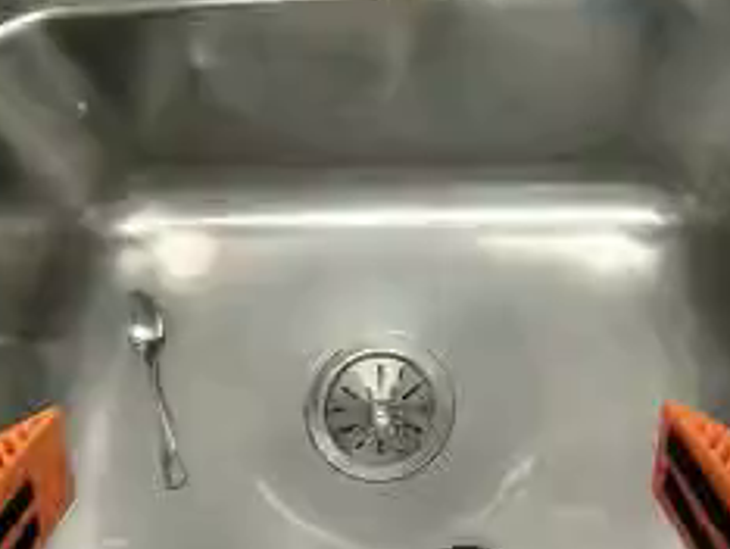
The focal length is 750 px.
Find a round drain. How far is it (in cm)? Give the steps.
Position in the image: (379, 410)
Opposite edges: (311, 405), (450, 425)
Apparent size = sqrt((450 - 311)^2 + (425 - 405)^2) = 140 px
True size ≈ 10.7 cm
Depth = focal length * true size / apparent size = 750 * 10.7 / 140 = 57.3 cm
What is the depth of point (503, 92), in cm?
52.8
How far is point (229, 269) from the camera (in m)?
0.624
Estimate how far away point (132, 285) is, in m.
0.618
